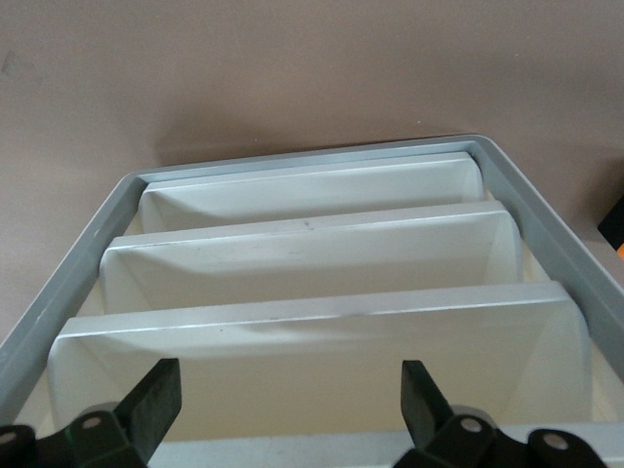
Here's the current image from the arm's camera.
To bring the fingertips to the top drawer seen at column 292, row 450, the gripper must move 0.3cm right, 1.0cm down and 3.3cm back.
